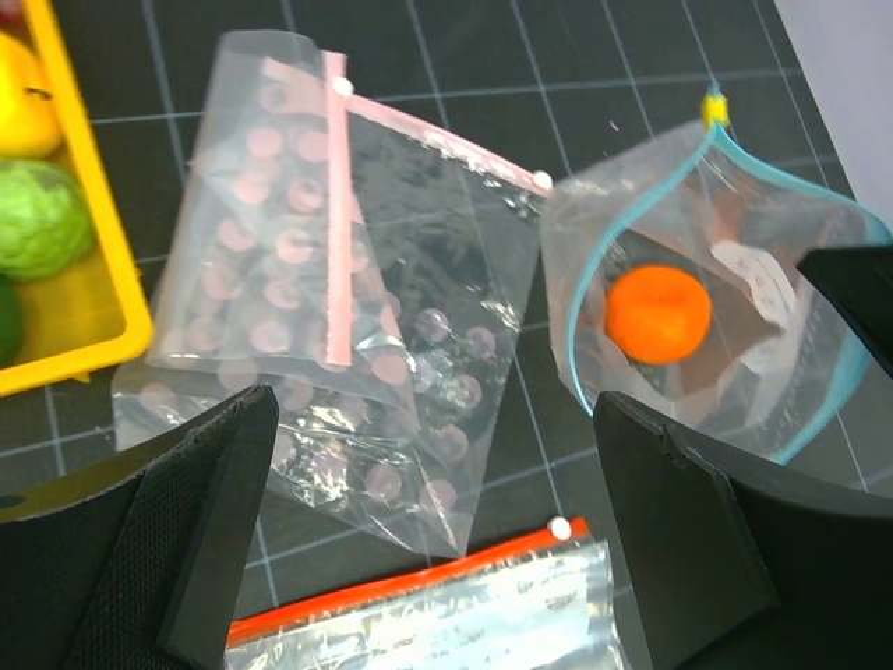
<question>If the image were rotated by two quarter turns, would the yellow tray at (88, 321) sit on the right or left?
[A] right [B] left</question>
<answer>[A]</answer>
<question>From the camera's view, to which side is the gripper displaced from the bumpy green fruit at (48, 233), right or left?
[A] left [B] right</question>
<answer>[B]</answer>
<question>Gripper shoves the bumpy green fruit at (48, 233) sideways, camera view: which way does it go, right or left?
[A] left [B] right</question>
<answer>[A]</answer>
